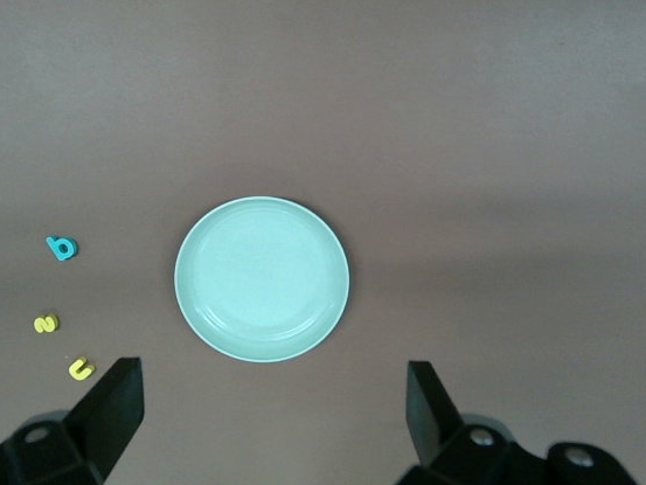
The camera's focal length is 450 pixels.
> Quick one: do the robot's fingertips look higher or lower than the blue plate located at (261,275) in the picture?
lower
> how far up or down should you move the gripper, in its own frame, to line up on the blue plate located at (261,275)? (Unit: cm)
down by 6.4cm
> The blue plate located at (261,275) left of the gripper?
yes
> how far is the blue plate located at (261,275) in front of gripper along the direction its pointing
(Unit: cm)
36.6cm
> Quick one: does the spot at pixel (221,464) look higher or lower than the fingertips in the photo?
lower
